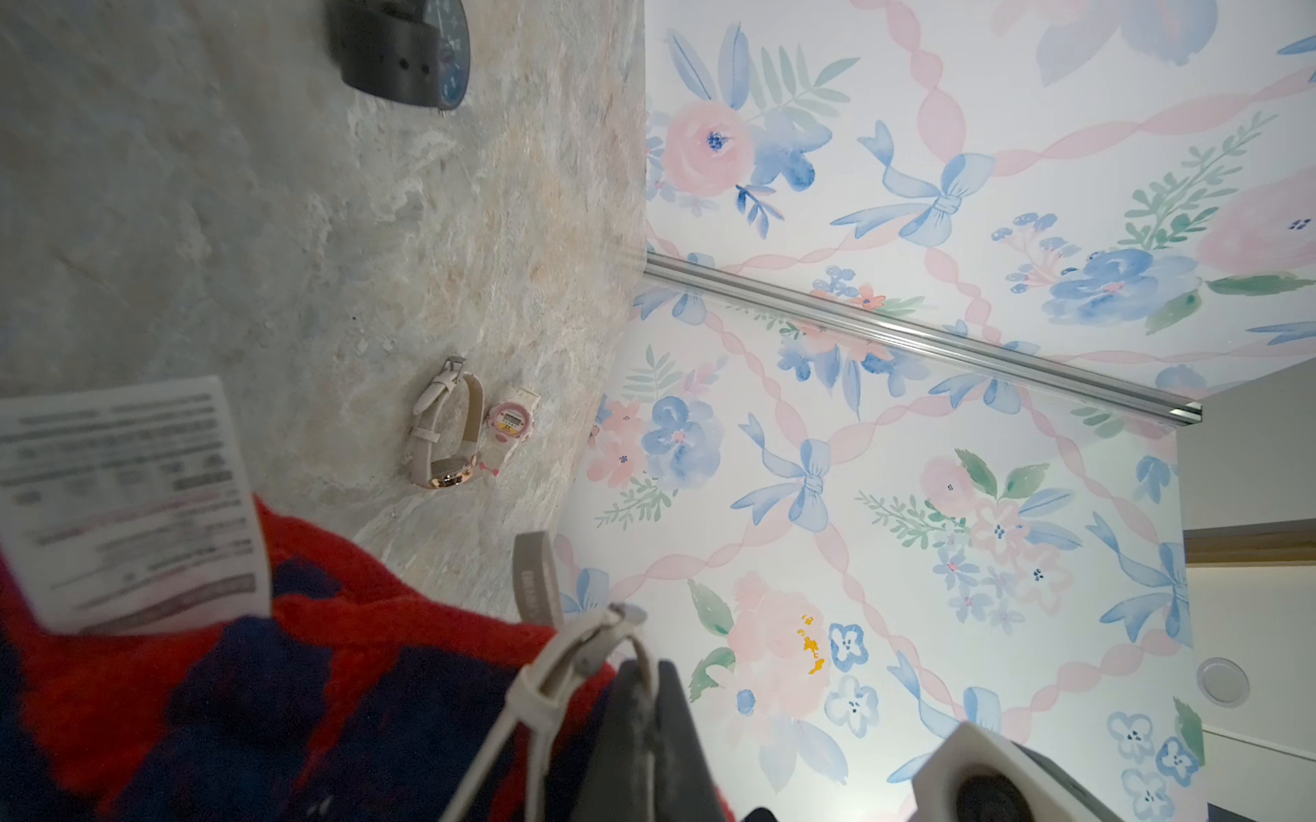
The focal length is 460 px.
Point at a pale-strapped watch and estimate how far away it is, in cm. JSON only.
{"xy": [445, 472], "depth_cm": 26.0}
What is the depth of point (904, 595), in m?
0.687
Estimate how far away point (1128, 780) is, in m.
0.600
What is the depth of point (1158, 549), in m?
0.694
